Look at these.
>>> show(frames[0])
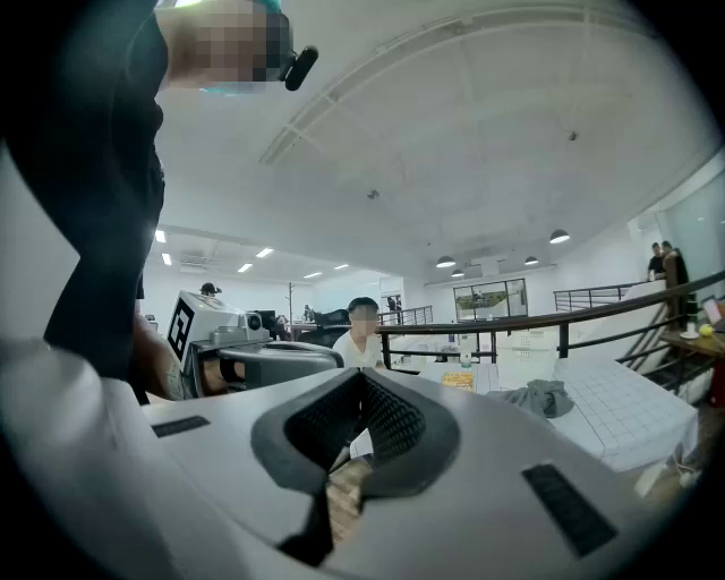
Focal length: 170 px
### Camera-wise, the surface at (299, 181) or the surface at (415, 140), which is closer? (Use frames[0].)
the surface at (415, 140)

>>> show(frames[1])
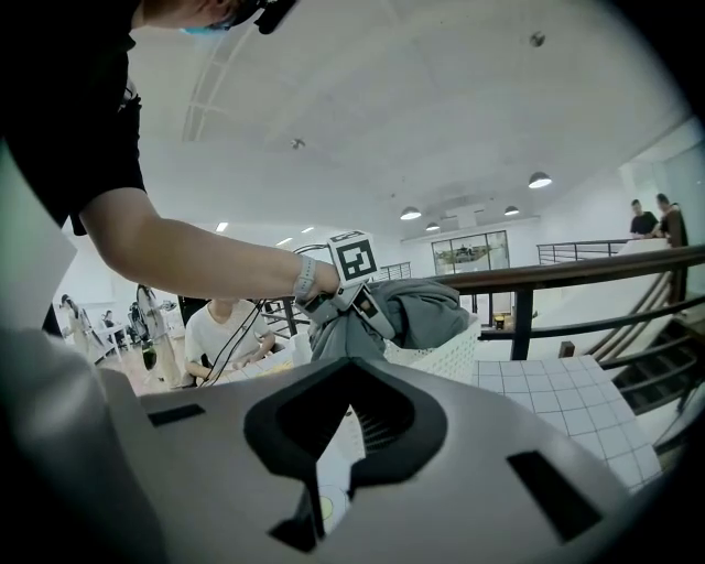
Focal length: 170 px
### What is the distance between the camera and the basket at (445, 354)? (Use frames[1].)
0.8 feet

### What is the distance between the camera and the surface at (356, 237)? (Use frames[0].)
12.5 feet

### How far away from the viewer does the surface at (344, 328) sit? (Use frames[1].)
0.8 feet

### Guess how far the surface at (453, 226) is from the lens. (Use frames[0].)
15.3 feet

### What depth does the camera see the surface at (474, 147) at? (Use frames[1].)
8.9 feet

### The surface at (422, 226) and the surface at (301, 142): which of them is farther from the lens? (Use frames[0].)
the surface at (422, 226)

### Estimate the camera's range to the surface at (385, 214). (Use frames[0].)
13.8 feet

